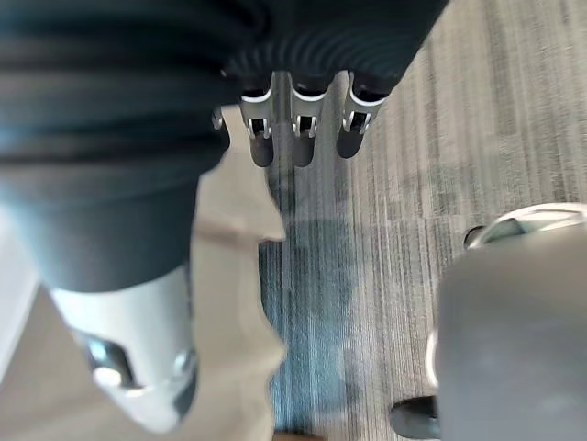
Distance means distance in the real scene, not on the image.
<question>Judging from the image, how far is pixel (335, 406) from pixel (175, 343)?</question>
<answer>68.1 cm</answer>
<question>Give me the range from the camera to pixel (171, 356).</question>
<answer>6.5 cm</answer>
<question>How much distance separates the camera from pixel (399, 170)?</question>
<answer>59.7 cm</answer>
